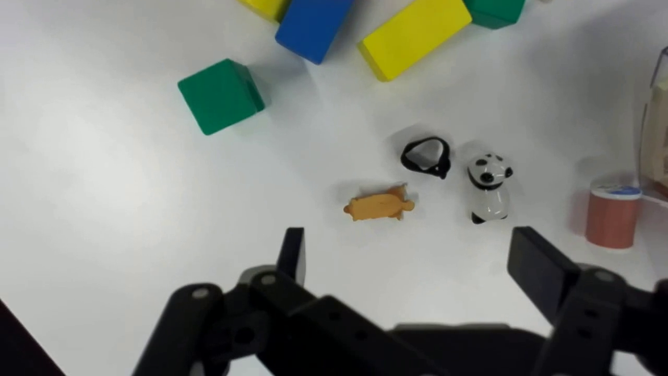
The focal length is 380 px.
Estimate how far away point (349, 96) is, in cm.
25.7
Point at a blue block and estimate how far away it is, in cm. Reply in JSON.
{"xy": [314, 25], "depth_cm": 21.5}
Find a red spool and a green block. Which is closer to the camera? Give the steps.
Red spool: at (612, 219), depth ≈ 27.0 cm
Green block: at (219, 97), depth ≈ 19.3 cm
Compare the depths: 19.3 < 27.0
Closer to the camera: green block
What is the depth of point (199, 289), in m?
0.107
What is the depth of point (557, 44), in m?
0.258
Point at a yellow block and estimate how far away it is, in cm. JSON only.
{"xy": [414, 37], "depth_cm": 22.1}
